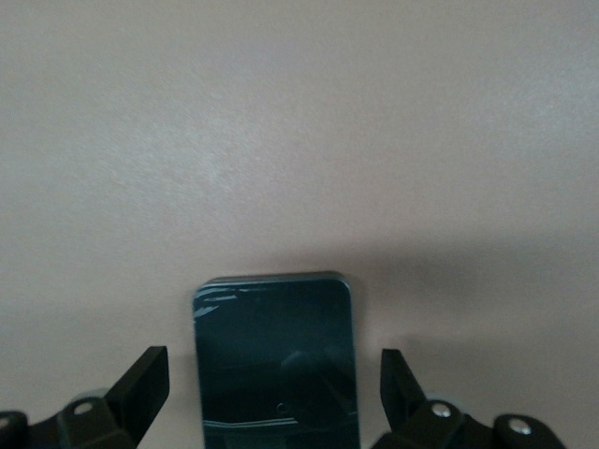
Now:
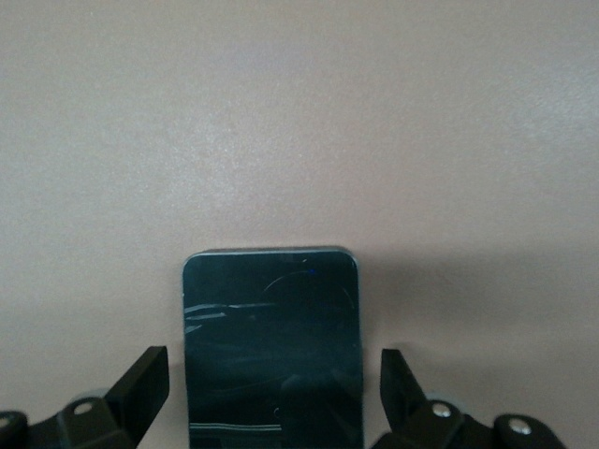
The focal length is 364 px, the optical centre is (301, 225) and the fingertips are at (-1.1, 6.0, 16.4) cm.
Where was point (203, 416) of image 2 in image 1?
[213, 415]
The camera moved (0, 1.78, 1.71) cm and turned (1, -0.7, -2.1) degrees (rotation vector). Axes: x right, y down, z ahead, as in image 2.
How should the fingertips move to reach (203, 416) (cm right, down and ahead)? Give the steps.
Same point in image 1: (213, 415)
Lens distortion: small
Without the rotation = (213, 415) rotated by (-1, 0.7, 2.1) degrees = (210, 419)
Disparity in x = 210 - 203 = 7 px, too small to triangulate
Depth ~ 14.6 cm
Right of the camera ~ -4.0 cm
Down from the camera ~ 7.8 cm
From the fingertips = (right, down, depth) - fingertips = (-4.0, 7.8, 14.6) - (-1.1, 6.0, 16.4) = (-2.9, 1.8, -1.8) cm
Between the fingers? maybe
